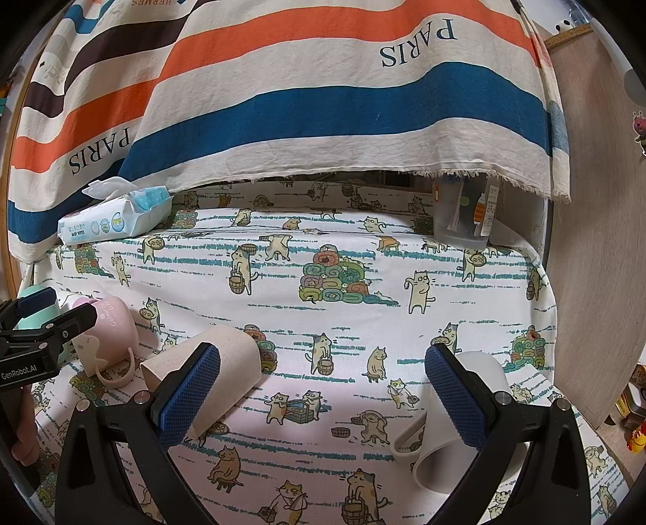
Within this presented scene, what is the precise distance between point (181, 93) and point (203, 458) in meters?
0.42

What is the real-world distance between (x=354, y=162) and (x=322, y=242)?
0.362 feet

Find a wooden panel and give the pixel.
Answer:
[598,242]

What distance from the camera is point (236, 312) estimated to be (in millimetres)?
271

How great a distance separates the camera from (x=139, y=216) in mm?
250

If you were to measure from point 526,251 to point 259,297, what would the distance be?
0.35 meters

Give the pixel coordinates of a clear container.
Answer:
(464, 218)

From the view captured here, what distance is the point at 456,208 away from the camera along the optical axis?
0.24m

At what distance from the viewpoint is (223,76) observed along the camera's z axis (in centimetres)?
23.5

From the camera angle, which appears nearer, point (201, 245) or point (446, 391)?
point (446, 391)

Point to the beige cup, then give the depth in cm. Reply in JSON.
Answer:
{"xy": [235, 365], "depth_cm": 20.4}

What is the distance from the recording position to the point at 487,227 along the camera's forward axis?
238 mm

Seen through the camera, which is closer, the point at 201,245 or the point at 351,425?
the point at 351,425

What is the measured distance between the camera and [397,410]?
0.21 metres

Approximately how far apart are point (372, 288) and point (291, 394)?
0.467ft

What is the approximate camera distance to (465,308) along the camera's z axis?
0.27 m

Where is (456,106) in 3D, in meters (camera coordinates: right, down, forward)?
(0.123, -0.152, 0.165)

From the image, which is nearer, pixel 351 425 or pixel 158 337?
pixel 351 425

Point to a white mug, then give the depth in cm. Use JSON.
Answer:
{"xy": [441, 424], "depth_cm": 13.0}

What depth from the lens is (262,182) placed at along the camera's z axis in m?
0.38

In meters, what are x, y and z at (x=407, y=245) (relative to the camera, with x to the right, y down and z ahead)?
(0.091, -0.029, 0.255)
